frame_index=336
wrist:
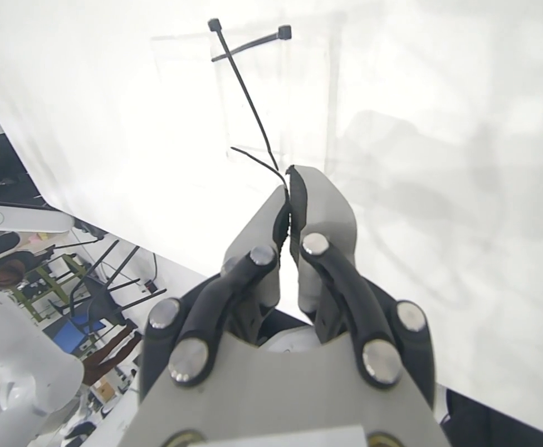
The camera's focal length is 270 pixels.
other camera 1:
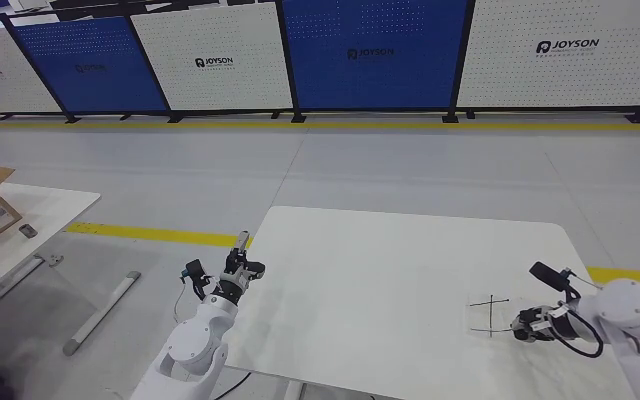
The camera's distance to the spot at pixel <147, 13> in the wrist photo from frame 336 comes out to 177 millimeters.
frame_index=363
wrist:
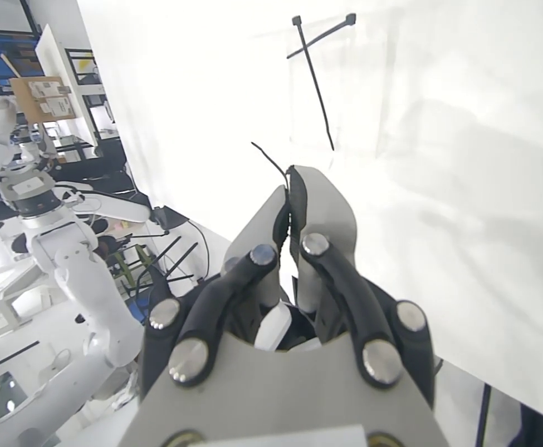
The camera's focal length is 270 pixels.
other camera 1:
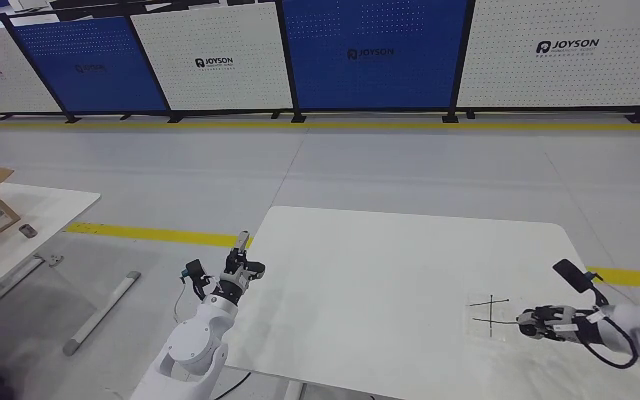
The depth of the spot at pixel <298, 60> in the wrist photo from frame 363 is 192 millimeters.
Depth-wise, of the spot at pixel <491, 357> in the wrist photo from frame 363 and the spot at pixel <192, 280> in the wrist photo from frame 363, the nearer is the spot at pixel <491, 357> in the wrist photo from frame 363.
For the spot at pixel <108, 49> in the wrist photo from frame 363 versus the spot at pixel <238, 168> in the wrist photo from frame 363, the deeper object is the spot at pixel <108, 49> in the wrist photo from frame 363.
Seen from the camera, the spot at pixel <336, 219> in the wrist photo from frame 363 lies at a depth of 89 millimeters.
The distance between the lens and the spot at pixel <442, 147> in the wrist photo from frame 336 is 115 millimeters.
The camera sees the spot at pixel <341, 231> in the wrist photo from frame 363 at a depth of 88 millimeters.
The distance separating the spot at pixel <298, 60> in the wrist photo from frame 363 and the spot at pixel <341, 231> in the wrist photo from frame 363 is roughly 175 millimeters.
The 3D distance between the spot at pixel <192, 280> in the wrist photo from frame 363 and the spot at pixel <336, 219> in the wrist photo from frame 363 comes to 3380 millimeters.
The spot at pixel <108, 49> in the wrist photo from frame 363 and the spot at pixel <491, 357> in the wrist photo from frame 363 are 753 millimeters apart.
